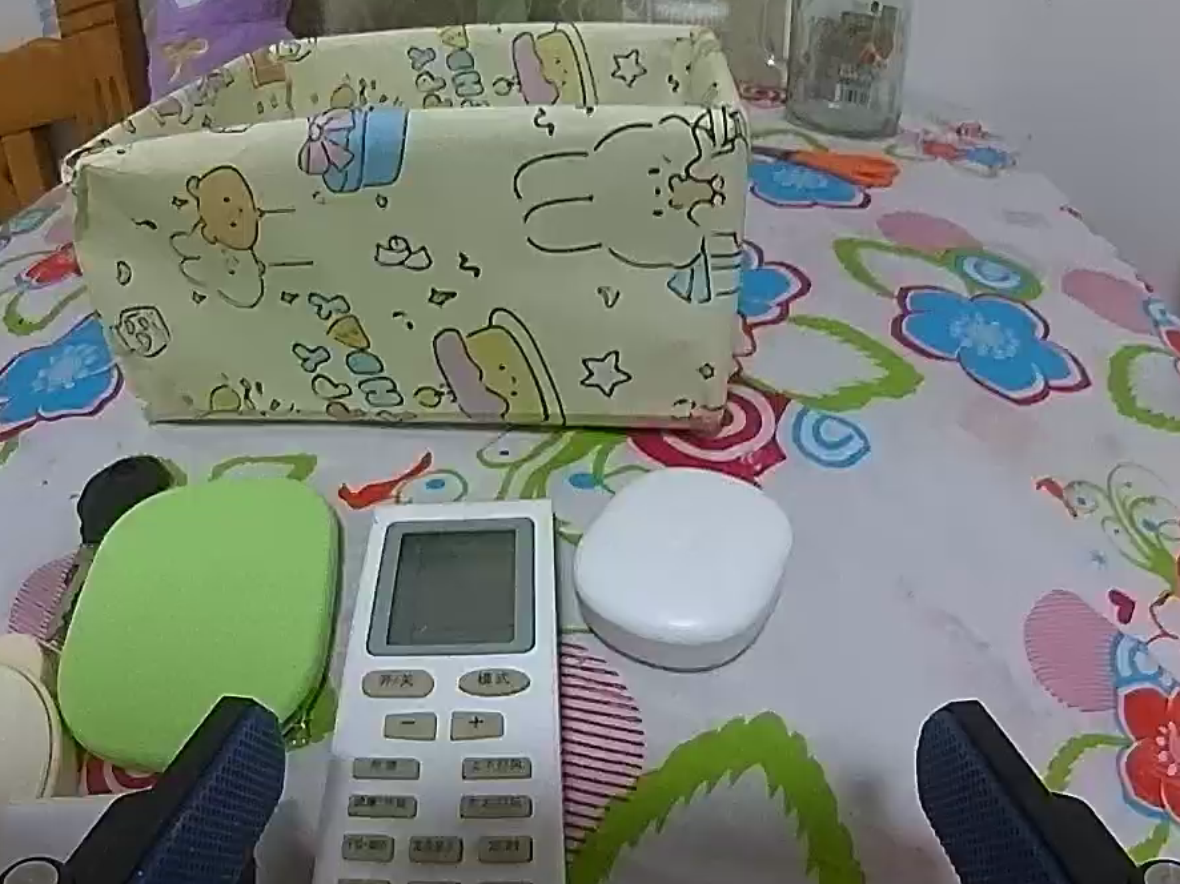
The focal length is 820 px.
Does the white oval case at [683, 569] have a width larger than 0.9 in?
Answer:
Yes
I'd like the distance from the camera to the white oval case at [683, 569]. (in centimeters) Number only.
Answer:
18.2
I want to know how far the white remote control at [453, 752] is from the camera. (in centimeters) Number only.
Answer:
14.4
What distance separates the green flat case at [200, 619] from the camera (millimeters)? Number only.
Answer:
182
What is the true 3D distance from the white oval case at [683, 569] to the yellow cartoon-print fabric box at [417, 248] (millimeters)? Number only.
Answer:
106
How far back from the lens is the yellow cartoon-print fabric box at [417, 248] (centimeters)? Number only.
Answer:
20.4
